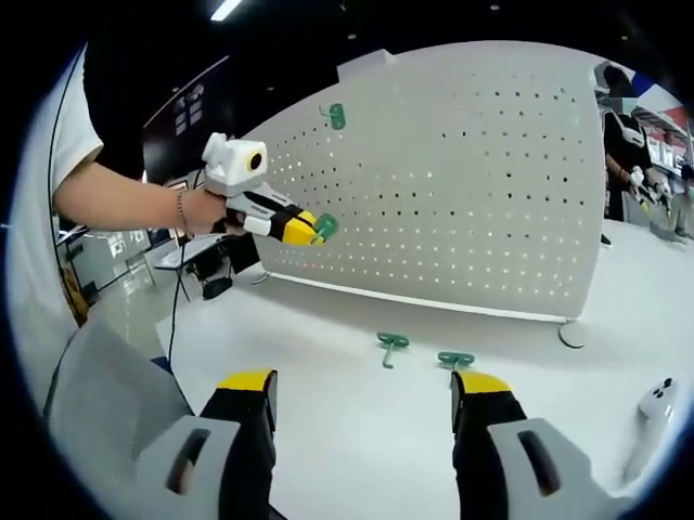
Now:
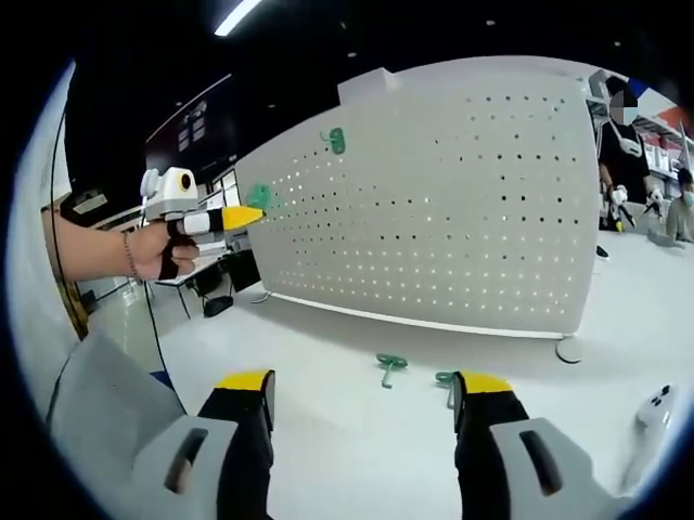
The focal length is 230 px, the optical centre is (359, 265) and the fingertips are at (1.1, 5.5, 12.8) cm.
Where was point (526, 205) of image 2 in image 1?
[531, 183]
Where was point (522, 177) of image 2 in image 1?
[527, 155]
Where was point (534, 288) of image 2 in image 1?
[538, 269]
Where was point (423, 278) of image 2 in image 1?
[425, 256]
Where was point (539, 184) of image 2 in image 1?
[545, 163]
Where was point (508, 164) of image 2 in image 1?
[512, 142]
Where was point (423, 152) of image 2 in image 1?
[425, 127]
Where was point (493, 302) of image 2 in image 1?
[497, 282]
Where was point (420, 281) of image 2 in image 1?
[422, 258]
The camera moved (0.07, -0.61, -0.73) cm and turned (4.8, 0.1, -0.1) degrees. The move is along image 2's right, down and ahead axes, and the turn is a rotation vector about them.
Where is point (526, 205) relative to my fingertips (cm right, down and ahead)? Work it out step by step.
Match in image 1: (531, 183)
Lens distortion: too large to triangulate
Estimated depth ≈ 21.9 cm
Right of the camera ≈ 20.4 cm
Down from the camera ≈ -7.4 cm
From the fingertips = (right, down, depth) - fingertips = (20.4, -7.4, 21.9) - (1.1, 5.5, 12.8) = (19.3, -12.9, 9.1) cm
Between the fingers? no
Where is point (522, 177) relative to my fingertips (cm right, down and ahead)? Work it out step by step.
Match in image 1: (527, 155)
Lens distortion: too large to triangulate
Estimated depth ≈ 21.0 cm
Right of the camera ≈ 19.6 cm
Down from the camera ≈ -10.7 cm
From the fingertips = (right, down, depth) - fingertips = (19.6, -10.7, 21.0) - (1.1, 5.5, 12.8) = (18.5, -16.2, 8.2) cm
Between the fingers? no
